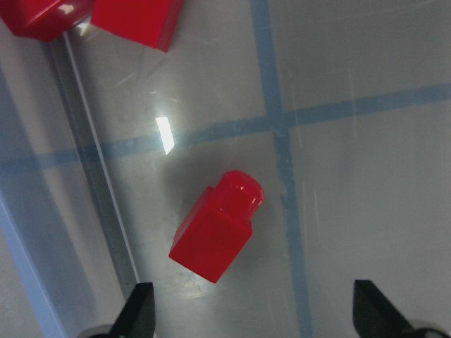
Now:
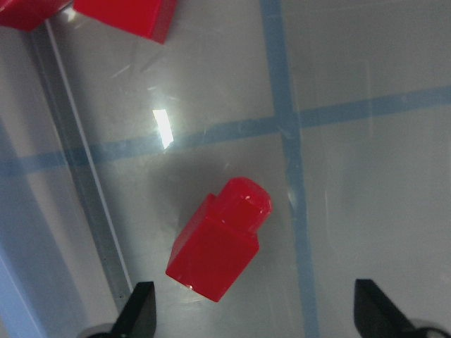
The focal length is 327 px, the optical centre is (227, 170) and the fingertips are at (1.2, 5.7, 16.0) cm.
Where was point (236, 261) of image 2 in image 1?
[231, 245]
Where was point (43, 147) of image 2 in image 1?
[58, 145]
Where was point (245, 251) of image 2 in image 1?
[240, 236]
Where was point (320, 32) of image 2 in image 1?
[306, 41]
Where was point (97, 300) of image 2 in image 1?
[106, 286]
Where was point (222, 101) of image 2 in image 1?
[219, 103]
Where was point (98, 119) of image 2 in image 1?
[108, 119]
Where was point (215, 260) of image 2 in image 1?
[213, 244]
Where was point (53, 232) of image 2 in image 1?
[66, 222]
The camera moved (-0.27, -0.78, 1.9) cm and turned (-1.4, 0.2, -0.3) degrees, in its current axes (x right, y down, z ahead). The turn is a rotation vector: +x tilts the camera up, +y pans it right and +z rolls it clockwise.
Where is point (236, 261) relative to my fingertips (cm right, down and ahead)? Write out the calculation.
In image 1: (231, 245)
Lens distortion: small
Without the rotation = (231, 245) rotated by (1.4, -0.2, 0.3) degrees = (229, 237)
Disparity in y = 237 - 261 = -24 px
Pixels from centre = 237 - 170 = 67 px
Depth = (focal length × move down - pixels from centre × move ahead) / disparity = (327 × (-0.78) - 67 × 1.9) / (-24) = (-255.06 - 127.3) / (-24) = -382.36 / (-24) = 15.9 cm
Right of the camera = (x - centre x) × depth / focal length = (236 - 227) × 15.9 / 327 = 0.4 cm
Down from the camera = (y - centre y) × depth / focal length = (261 - 170) × 15.9 / 327 = 4.4 cm
Offset = (right, down, depth) - fingertips = (0.4, 4.4, 15.9) - (1.2, 5.7, 16.0) = (-0.8, -1.3, -0.1) cm
If I closed now, would that point be between the fingertips? maybe
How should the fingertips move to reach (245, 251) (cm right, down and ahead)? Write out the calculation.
In image 1: (240, 236)
Lens distortion: small
Without the rotation = (240, 236) rotated by (1.4, -0.2, 0.3) degrees = (238, 228)
Disparity in y = 228 - 251 = -23 px
Pixels from centre = 228 - 170 = 58 px
Depth = (focal length × move down - pixels from centre × move ahead) / disparity = (327 × (-0.78) - 58 × 1.9) / (-23) = (-255.06 - 110.2) / (-23) = -365.26 / (-23) = 15.9 cm
Right of the camera = (x - centre x) × depth / focal length = (245 - 227) × 15.9 / 327 = 0.9 cm
Down from the camera = (y - centre y) × depth / focal length = (251 - 170) × 15.9 / 327 = 3.9 cm
Offset = (right, down, depth) - fingertips = (0.9, 3.9, 15.9) - (1.2, 5.7, 16.0) = (-0.3, -1.8, -0.1) cm
If I closed now, would that point be between the fingertips? no
